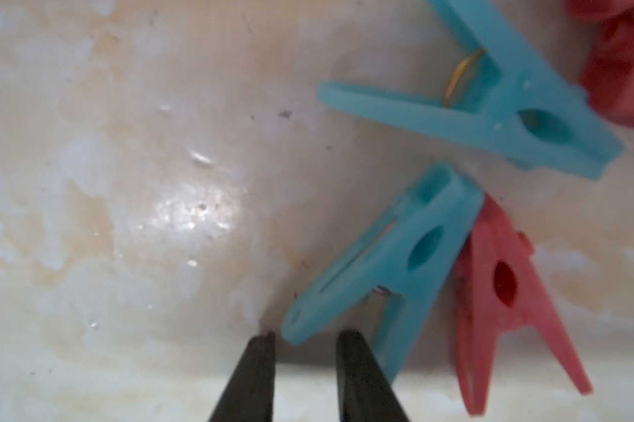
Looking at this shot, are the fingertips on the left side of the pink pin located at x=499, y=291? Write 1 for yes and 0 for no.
1
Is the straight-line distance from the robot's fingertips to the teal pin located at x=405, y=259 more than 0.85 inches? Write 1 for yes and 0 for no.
1
